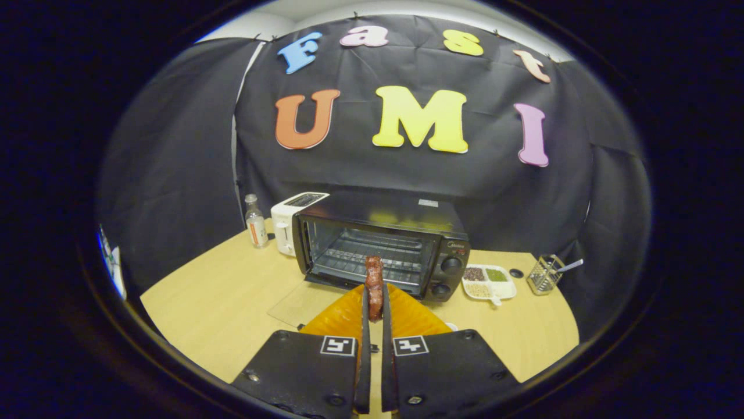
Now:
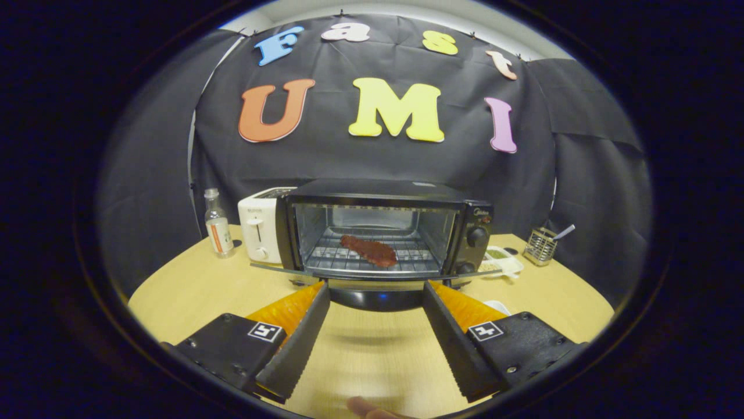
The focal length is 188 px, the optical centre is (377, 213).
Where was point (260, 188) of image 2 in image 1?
[295, 190]
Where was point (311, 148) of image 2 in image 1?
[340, 157]
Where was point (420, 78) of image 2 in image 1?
[445, 83]
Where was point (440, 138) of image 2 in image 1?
[464, 149]
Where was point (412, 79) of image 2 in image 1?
[437, 85]
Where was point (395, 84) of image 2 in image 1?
[418, 91]
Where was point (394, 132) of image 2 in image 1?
[416, 143]
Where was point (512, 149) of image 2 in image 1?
[543, 162]
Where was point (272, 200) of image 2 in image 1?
[297, 208]
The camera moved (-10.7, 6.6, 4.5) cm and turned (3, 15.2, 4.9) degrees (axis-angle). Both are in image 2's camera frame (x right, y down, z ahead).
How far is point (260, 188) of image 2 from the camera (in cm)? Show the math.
Match in image 1: (295, 190)
Lens distortion: too large to triangulate
Depth by eye: about 57.5 cm
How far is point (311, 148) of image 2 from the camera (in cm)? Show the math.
Match in image 1: (340, 157)
Lens distortion: too large to triangulate
Depth by eye: about 57.2 cm
